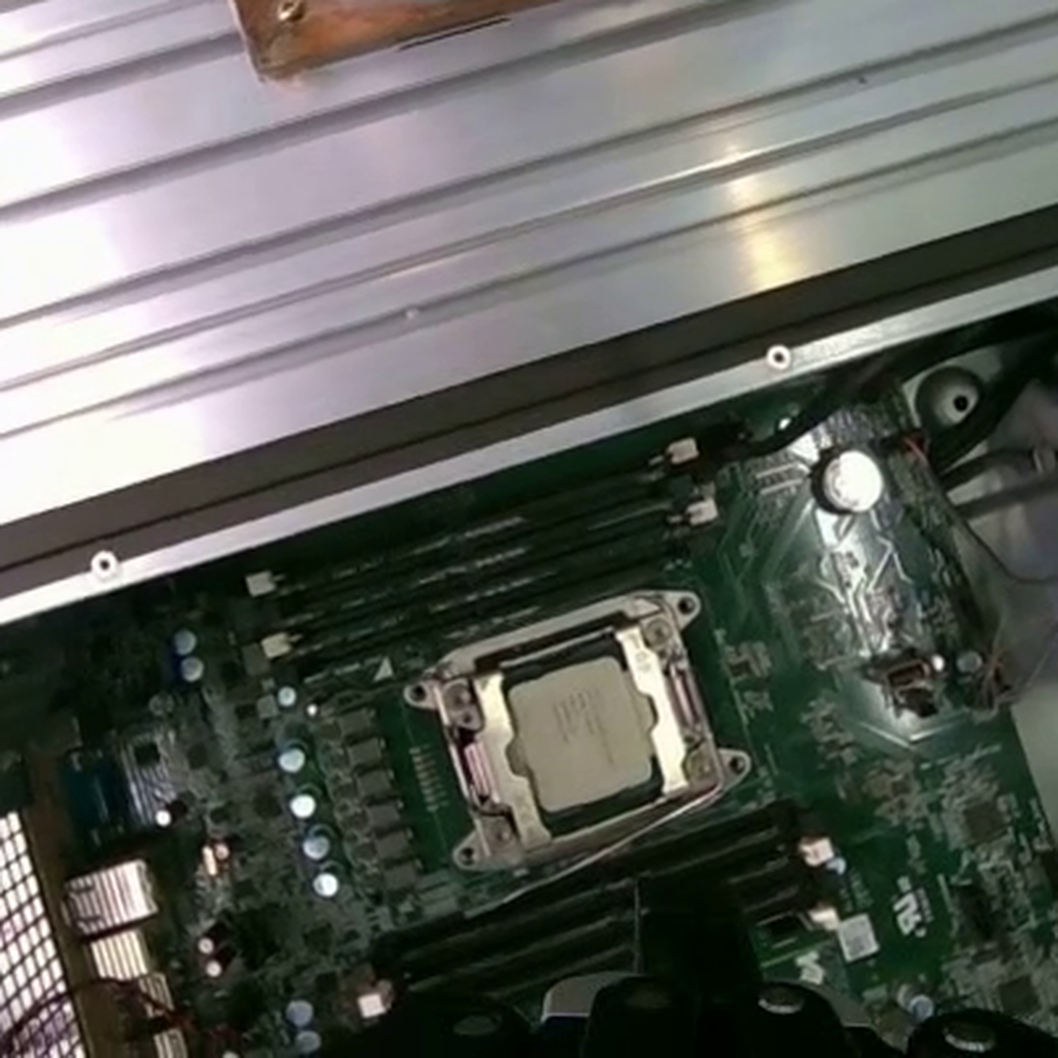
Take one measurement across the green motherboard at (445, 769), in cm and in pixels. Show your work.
Real span ≈ 31.6 cm
Endpoints: (51, 807), (1008, 717)
Span in the image = √((1008 - 51)² + (807 - 717)²) = 961 px
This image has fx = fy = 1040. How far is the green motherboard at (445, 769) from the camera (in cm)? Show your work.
Distance = focal length × real span / span in the image = 1040 × 31.6 / 961 = 34.2 cm
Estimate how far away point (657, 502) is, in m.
0.353
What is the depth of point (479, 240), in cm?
38.4
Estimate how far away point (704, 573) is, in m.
0.354
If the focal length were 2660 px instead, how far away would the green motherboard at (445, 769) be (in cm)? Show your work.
Distance = focal length × real span / span in the image = 2660 × 31.6 / 961 = 87.5 cm
